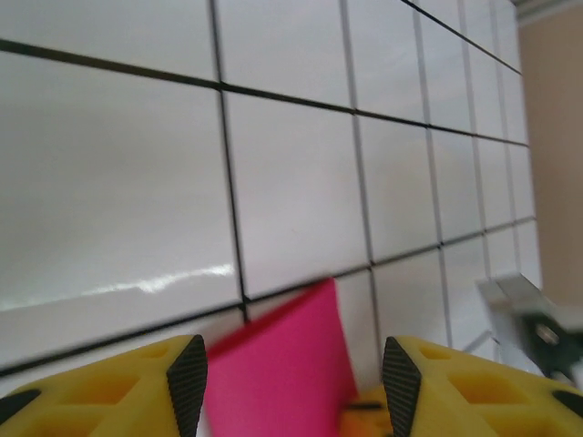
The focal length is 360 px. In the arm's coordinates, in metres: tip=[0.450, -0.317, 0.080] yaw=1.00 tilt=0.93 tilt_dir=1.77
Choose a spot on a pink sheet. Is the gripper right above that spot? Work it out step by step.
Pink sheet: pixel (282, 380)
Where the gripper would land: (174, 322)
Gap right in the picture ≈ 0.057 m
Gap up in the picture ≈ -0.033 m
Picture right, in the arm's axes = (cos(yaw), sin(yaw)) = (cos(1.00), sin(1.00)) = (0.540, 0.841)
Picture up, in the arm's axes = (-sin(yaw), cos(yaw)) = (-0.841, 0.540)
Move = gap right × picture right + gap up × picture up = 0.057 × (0.540, 0.841) + (-0.033) × (-0.841, 0.540) = (0.059, 0.030) m
Goal = tip + move = (0.450, -0.317) + (0.059, 0.030) = (0.509, -0.287) m
Length of the move = √(0.059² + 0.030²) = 0.066 m
Lined up (within 0.02 m)? 0.066 ≥ 0.02, so no
